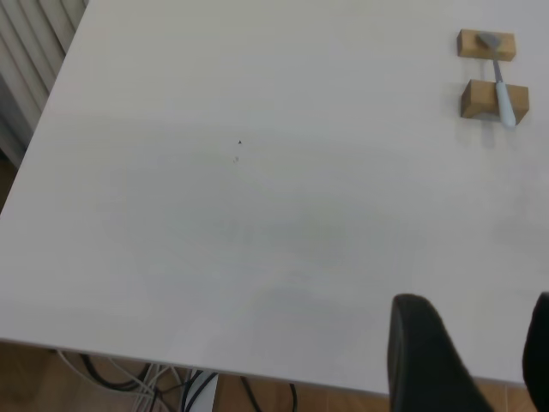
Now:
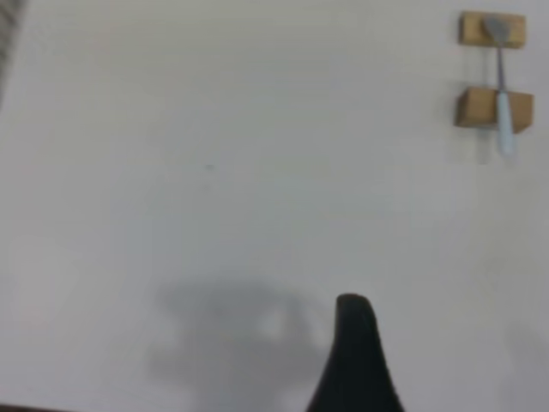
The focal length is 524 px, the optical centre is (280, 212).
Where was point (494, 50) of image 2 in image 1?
[490, 60]
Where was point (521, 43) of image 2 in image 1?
[512, 54]
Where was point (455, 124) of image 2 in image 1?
[460, 115]
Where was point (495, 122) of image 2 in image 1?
[496, 105]
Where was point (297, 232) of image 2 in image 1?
[317, 201]
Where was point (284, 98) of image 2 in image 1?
[305, 94]
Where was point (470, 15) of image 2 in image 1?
[467, 32]
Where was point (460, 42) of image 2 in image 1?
[459, 55]
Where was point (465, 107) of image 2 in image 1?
[468, 96]
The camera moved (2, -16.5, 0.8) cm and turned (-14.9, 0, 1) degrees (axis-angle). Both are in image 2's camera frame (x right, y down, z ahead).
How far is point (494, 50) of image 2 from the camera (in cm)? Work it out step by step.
Match in image 1: (490, 60)
Lens distortion: small
With the camera's turn undone = (490, 60) rotated by (14.9, 0, -1) degrees = (511, -108)
Disparity in y = -108 - 50 = -158 px
Pixels from centre = -108 - 212 = -320 px
Depth = (focal length · move down - pixels from centre · move ahead) / disparity = (524 · (-16.5) - (-320) · 0.8) / (-158) = (-8646 - (-256)) / (-158) = -8390 / (-158) = 53.1 cm
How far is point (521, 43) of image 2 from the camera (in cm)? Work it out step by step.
Match in image 1: (512, 54)
Lens distortion: small
With the camera's turn undone = (512, 54) rotated by (14.9, 0, -1) degrees = (537, -116)
Disparity in y = -116 - 43 = -159 px
Pixels from centre = -116 - 212 = -328 px
Depth = (focal length · move down - pixels from centre · move ahead) / disparity = (524 · (-16.5) - (-328) · 0.8) / (-159) = (-8646 - (-262.4)) / (-159) = -8383.6 / (-159) = 52.7 cm
